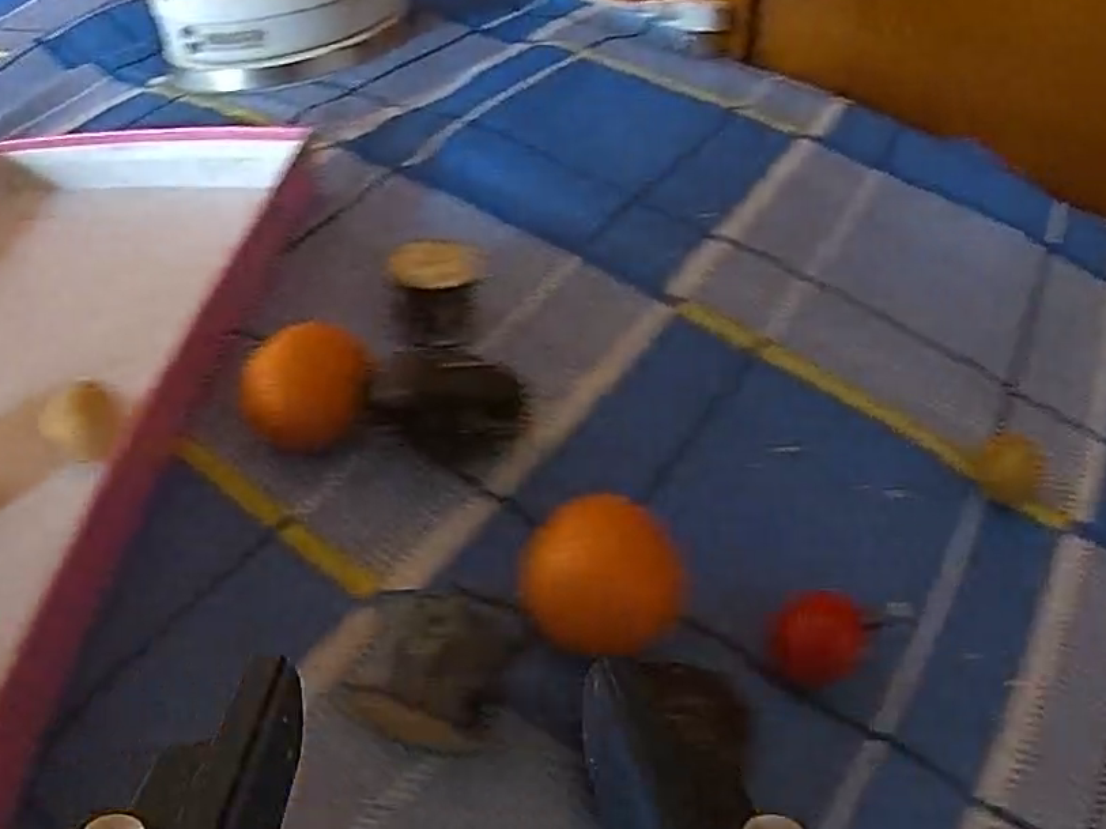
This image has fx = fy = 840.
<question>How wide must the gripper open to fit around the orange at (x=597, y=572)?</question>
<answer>3.9 centimetres.</answer>
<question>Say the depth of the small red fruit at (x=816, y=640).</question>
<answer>19.5 centimetres.</answer>
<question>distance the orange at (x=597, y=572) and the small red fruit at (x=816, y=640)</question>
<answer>6.2 centimetres.</answer>
